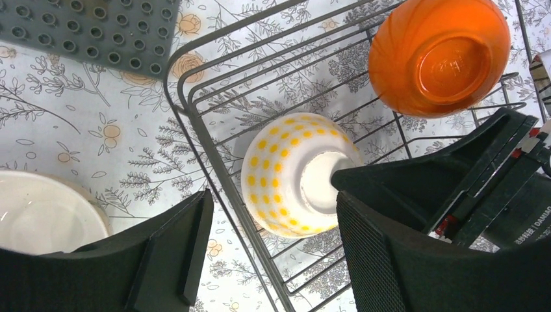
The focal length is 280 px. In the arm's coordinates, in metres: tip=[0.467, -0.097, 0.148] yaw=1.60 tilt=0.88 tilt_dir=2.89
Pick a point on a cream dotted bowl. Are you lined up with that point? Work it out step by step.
Cream dotted bowl: at (301, 149)
Going straight down, the gripper lands at: (230, 173)
Error right in the picture ~ 0.043 m
Error up in the picture ~ 0.024 m
Picture right, in the arm's axes = (cos(yaw), sin(yaw)) = (cos(1.60), sin(1.60)) = (-0.029, 1.000)
Picture up, in the arm's axes = (-sin(yaw), cos(yaw)) = (-1.000, -0.029)
Move = error right * picture right + error up * picture up = 0.043 * (-0.029, 1.000) + 0.024 * (-1.000, -0.029) = (-0.025, 0.042) m
Goal = tip + move = (0.467, -0.097) + (-0.025, 0.042) = (0.442, -0.055) m
Length of the move = sqrt((-0.025)**2 + 0.042**2) = 0.049 m
Lined up (within 0.02 m)? 0.049 >= 0.02, so no
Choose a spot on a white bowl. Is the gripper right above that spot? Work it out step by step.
White bowl: at (52, 222)
Going straight down, the gripper lands at: (230, 173)
Error right in the picture ~ -0.149 m
Error up in the picture ~ -0.039 m
Picture right, in the arm's axes = (cos(yaw), sin(yaw)) = (cos(1.60), sin(1.60)) = (-0.029, 1.000)
Picture up, in the arm's axes = (-sin(yaw), cos(yaw)) = (-1.000, -0.029)
Move = error right * picture right + error up * picture up = -0.149 * (-0.029, 1.000) + (-0.039) * (-1.000, -0.029) = (0.043, -0.148) m
Goal = tip + move = (0.467, -0.097) + (0.043, -0.148) = (0.510, -0.245) m
Length of the move = sqrt(0.043**2 + (-0.148)**2) = 0.154 m
Lined up (within 0.02 m)? 0.154 >= 0.02, so no
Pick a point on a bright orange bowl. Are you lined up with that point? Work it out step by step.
Bright orange bowl: at (438, 53)
Going straight down, the gripper lands at: (230, 173)
Error right in the picture ~ 0.148 m
Error up in the picture ~ 0.100 m
Picture right, in the arm's axes = (cos(yaw), sin(yaw)) = (cos(1.60), sin(1.60)) = (-0.029, 1.000)
Picture up, in the arm's axes = (-sin(yaw), cos(yaw)) = (-1.000, -0.029)
Move = error right * picture right + error up * picture up = 0.148 * (-0.029, 1.000) + 0.100 * (-1.000, -0.029) = (-0.104, 0.145) m
Goal = tip + move = (0.467, -0.097) + (-0.104, 0.145) = (0.363, 0.048) m
Length of the move = sqrt((-0.104)**2 + 0.145**2) = 0.178 m
Lined up (within 0.02 m)? 0.178 >= 0.02, so no
